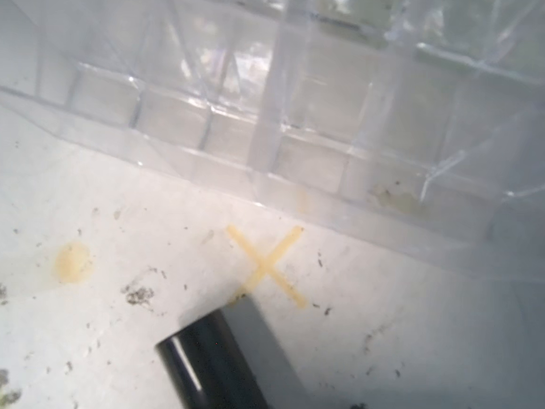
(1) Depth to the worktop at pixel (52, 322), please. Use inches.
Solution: 3.8in
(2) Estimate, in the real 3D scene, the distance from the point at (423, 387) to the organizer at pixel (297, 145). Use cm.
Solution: 8.0cm
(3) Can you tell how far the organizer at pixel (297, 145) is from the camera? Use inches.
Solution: 4.2in
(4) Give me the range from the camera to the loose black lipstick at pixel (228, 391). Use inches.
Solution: 3.2in
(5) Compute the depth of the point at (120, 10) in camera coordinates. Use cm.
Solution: 11.7cm
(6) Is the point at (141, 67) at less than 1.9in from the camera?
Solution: no
